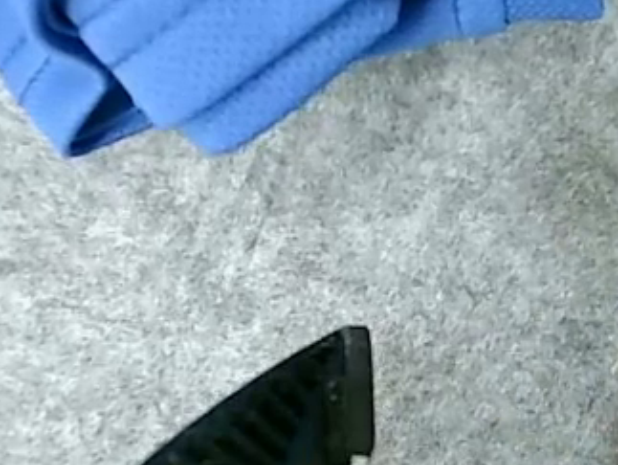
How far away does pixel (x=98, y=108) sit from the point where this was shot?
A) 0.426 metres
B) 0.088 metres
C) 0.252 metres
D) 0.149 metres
D) 0.149 metres
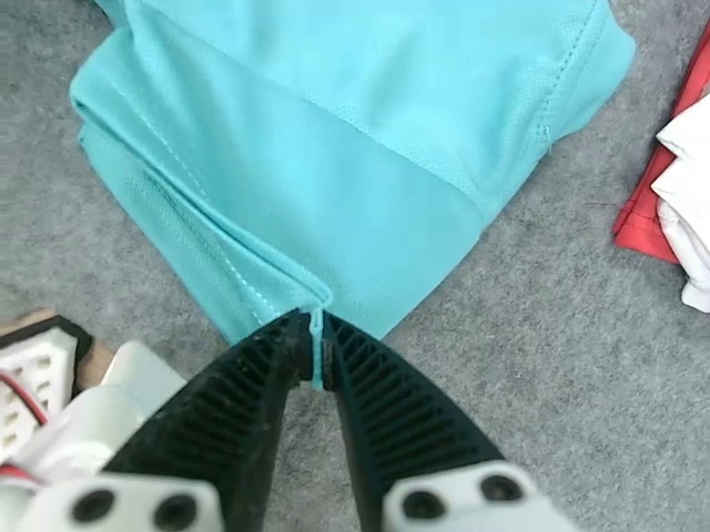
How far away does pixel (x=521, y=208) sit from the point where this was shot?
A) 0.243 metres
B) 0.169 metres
A) 0.243 metres
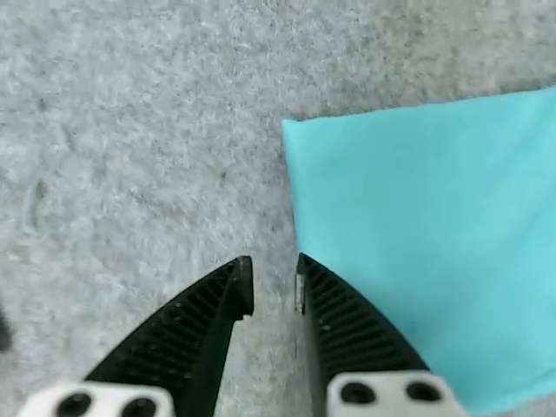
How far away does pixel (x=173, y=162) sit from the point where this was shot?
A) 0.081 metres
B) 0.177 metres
B) 0.177 metres
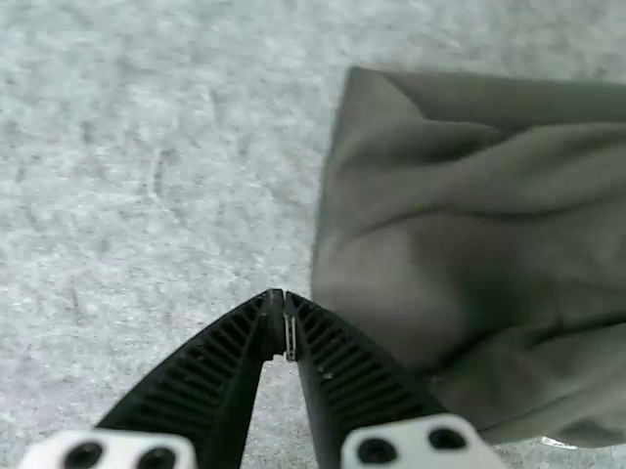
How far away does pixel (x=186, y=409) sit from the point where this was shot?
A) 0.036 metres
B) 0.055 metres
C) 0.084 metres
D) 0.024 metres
C) 0.084 metres
